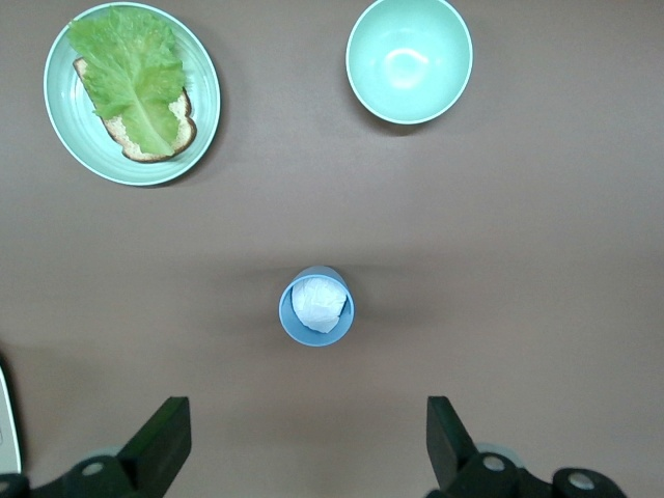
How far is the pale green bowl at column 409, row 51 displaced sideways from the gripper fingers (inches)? 3.8 in to the right.
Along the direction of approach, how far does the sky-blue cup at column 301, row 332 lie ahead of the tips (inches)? Roughly 11.1 in.
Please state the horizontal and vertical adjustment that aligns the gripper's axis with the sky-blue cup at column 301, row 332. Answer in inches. 1.1 in to the left; 2.0 in down.
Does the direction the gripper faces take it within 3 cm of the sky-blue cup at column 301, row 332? No.
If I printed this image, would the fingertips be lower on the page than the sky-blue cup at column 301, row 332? Yes.
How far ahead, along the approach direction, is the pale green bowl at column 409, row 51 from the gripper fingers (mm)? Roughly 324 mm.
